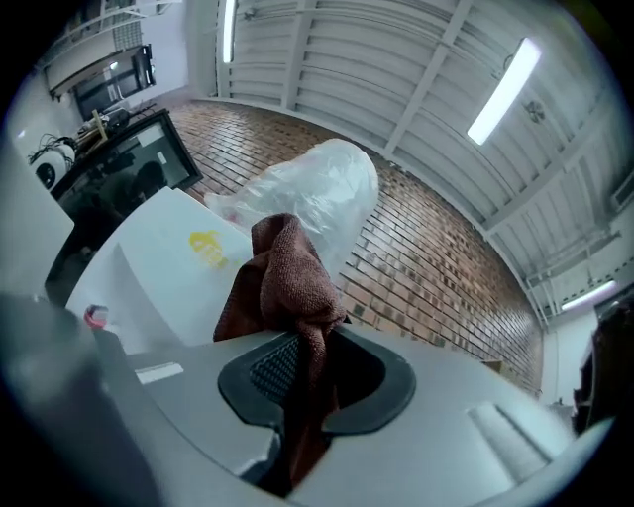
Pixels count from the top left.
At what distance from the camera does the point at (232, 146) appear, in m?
Looks like 0.892m.
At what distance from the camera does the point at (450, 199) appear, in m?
Looks like 1.288m.
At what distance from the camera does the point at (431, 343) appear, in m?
Looks like 0.538m.
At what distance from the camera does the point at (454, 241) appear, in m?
Looks like 0.945m.
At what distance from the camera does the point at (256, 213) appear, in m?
Looks like 0.215m.
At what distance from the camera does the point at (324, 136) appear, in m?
Looks like 1.228m.
